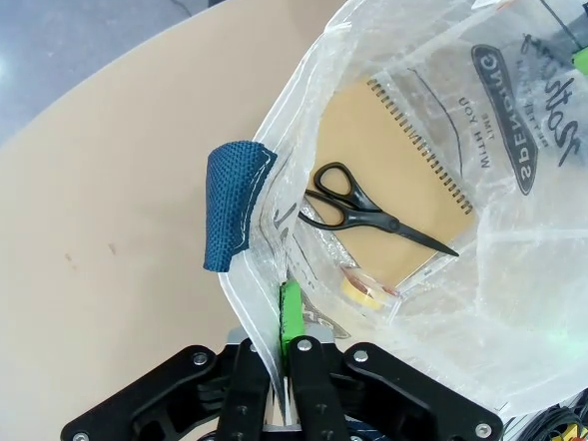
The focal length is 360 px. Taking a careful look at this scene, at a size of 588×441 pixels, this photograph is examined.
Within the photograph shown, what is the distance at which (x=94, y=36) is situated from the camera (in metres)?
1.175

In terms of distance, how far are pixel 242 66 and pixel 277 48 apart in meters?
0.048

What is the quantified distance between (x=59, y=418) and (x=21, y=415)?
0.064 metres

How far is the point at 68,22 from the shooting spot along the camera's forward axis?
1149 millimetres

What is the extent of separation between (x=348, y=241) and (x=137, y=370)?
0.279 metres

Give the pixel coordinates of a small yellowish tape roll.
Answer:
(363, 290)

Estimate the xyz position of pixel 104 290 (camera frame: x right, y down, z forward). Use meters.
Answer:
(-0.212, 0.079, 0.363)

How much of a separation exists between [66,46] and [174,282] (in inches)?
53.45

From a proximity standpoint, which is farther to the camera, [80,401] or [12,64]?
[12,64]

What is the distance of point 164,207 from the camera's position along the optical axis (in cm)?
37.7

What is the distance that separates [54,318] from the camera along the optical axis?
1.149 ft

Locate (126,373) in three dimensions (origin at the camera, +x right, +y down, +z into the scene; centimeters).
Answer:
(-19.3, 17.8, 36.3)

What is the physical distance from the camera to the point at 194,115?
0.384m

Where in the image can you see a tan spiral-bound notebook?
(388, 177)

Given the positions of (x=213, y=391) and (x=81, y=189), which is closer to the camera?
(x=213, y=391)

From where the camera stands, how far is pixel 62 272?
1.163 feet

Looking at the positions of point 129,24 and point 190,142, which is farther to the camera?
point 129,24

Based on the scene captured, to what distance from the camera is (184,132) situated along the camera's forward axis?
1.254 feet

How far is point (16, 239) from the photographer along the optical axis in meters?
0.344
